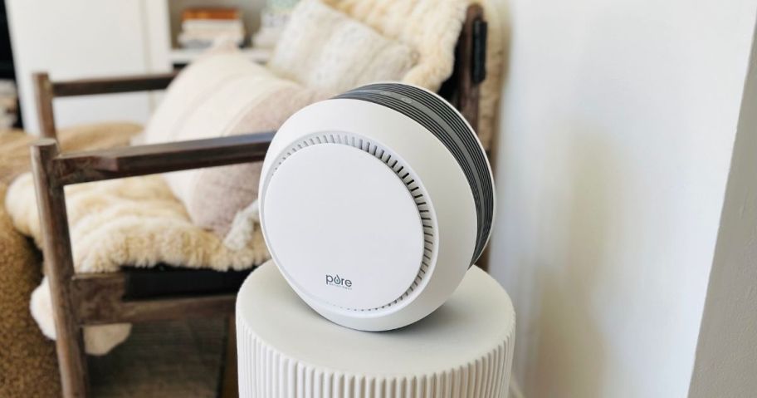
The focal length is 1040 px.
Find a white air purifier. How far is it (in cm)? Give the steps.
Position in the image: (376, 204)
Edge pixels: (344, 324), (406, 85)
Apparent size = sqrt((406 - 344)**2 + (324 - 85)**2) = 247 px
Real size ~ 30.7 cm
Depth = focal length * real size / apparent size = 1040 * 30.7 / 247 = 129.3 cm
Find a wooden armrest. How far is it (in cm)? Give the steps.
Position in the image: (155, 157)
Edge pixels: (52, 167), (270, 144)
Apparent size = sqrt((270 - 52)**2 + (167 - 144)**2) = 219 px
Real size ~ 32.6 cm
Depth = focal length * real size / apparent size = 1040 * 32.6 / 219 = 154.8 cm
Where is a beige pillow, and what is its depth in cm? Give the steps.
Position in the image: (218, 115)
Edge pixels: (193, 222), (243, 56)
Apparent size = sqrt((243 - 193)**2 + (222 - 56)**2) = 173 px
Real size ~ 30.0 cm
Depth = focal length * real size / apparent size = 1040 * 30.0 / 173 = 180.3 cm
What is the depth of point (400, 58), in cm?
178.0
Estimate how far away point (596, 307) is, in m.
1.502
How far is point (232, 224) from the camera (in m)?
1.694
